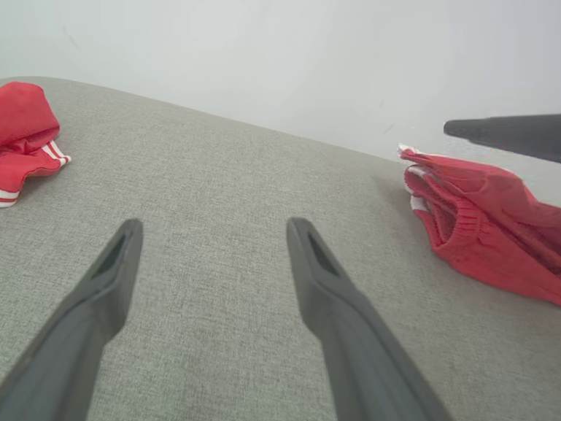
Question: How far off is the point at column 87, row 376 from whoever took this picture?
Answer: Approximately 64 mm.

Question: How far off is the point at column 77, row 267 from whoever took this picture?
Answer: Approximately 203 mm.

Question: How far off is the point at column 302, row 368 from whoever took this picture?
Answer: Approximately 206 mm.

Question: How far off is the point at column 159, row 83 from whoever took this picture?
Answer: Approximately 606 mm.

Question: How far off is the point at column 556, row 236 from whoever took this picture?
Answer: Approximately 320 mm.

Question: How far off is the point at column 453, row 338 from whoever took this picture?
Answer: Approximately 261 mm.

